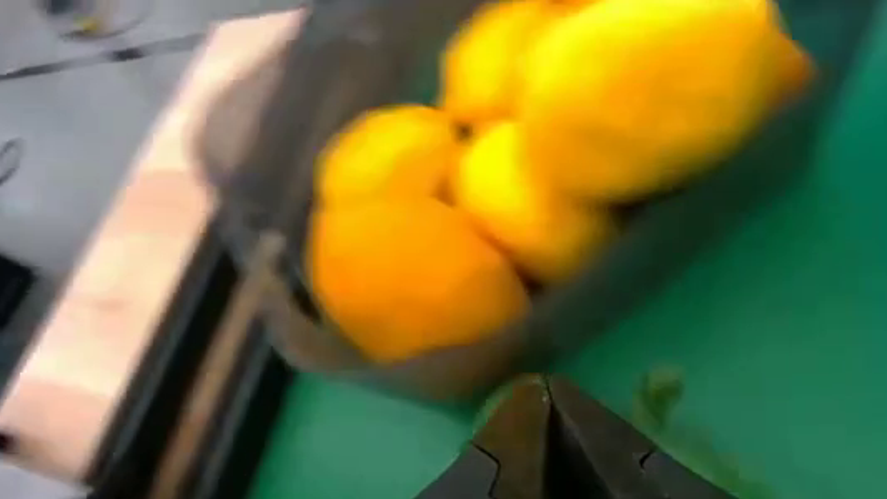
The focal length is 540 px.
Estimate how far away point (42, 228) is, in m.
1.852
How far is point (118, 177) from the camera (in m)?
1.839
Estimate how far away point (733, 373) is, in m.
0.182
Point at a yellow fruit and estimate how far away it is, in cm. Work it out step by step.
Position in the image: (418, 290)
Endpoints: (315, 295), (496, 250)
Size in pixels = √((496 − 315)² + (295 − 250)²) = 187 px
Real size ≈ 5.6 cm
Distance from the camera = focal length × real size ÷ size in pixels = 540 × 5.6 ÷ 187 = 16.2 cm
